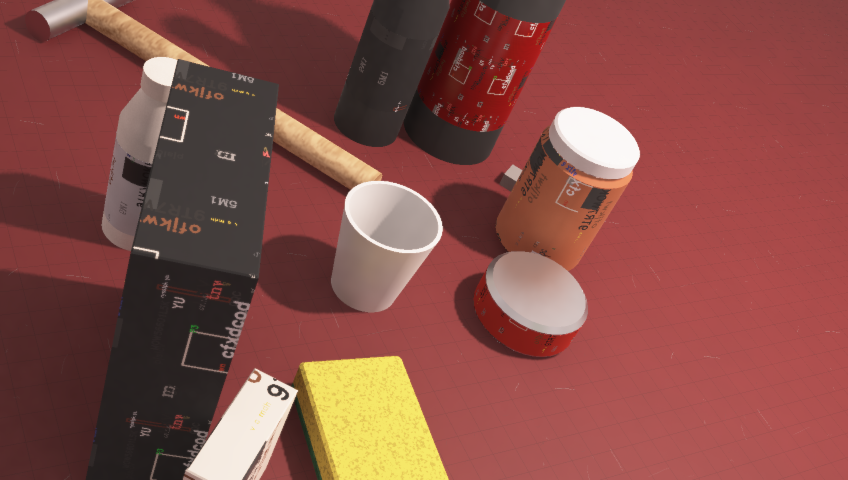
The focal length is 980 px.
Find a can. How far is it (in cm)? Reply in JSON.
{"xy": [530, 304], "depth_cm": 73.4}
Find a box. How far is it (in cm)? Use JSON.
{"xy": [187, 274], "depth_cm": 44.0}
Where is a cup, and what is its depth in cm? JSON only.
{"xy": [371, 262], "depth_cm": 67.7}
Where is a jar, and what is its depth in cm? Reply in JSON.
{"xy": [568, 186], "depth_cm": 75.6}
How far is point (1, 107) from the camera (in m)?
0.74
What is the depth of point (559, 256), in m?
0.80
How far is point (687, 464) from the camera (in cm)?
72.1
